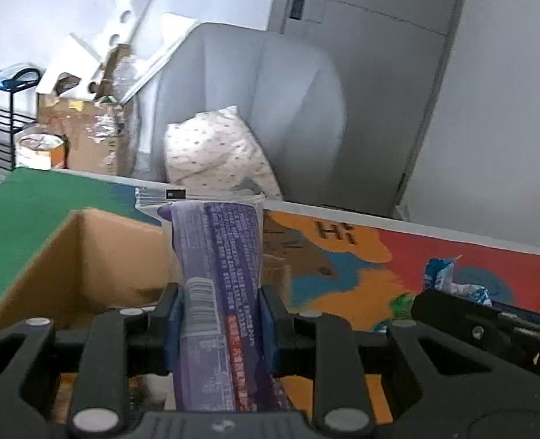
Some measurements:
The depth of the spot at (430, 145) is 6.4 feet.
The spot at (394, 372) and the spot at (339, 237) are 1.5 feet apart.
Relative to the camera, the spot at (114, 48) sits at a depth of 5.2 feet.
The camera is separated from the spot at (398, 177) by 7.1 feet.
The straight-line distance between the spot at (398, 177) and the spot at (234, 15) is 3.8 feet.
